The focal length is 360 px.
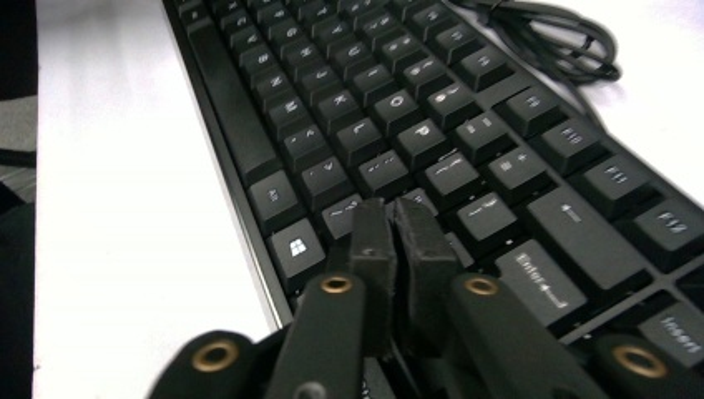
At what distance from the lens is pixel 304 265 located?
0.384ft

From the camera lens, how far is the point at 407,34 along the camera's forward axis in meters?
0.167

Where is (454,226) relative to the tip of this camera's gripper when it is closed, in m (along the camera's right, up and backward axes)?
(0.024, -0.002, -0.004)

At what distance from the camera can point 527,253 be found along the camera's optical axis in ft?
0.345

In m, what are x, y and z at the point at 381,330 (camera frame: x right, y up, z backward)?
(0.006, -0.026, -0.071)

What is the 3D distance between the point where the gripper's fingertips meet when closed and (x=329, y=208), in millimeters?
21

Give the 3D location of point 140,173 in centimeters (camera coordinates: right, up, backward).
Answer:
(-10.2, 1.3, -17.4)

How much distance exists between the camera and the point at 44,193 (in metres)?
0.177

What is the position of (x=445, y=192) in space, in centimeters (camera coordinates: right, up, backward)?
(3.1, 0.3, -12.0)

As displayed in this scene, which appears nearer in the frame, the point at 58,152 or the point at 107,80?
the point at 58,152

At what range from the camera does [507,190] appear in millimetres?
117

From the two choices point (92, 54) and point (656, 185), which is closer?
point (656, 185)

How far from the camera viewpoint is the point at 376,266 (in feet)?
0.228

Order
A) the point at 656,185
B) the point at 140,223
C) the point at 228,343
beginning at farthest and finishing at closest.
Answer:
the point at 140,223
the point at 656,185
the point at 228,343

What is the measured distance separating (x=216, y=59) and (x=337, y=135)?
9.0cm

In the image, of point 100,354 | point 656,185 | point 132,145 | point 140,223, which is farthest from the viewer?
point 132,145

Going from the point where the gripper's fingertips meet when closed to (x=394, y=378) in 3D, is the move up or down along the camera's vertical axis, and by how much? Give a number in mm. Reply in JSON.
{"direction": "down", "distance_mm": 37}

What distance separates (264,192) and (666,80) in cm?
17.5

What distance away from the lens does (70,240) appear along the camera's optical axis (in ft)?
0.527

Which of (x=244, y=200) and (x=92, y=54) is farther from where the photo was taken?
(x=92, y=54)

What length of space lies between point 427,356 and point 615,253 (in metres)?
0.067

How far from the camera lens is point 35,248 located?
0.531 feet

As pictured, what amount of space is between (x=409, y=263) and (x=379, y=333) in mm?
15

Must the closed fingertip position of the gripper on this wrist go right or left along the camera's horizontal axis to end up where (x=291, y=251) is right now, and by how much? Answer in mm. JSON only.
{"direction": "left", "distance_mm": 29}

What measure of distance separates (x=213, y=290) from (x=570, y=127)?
0.142m

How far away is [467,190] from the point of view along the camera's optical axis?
0.395 feet
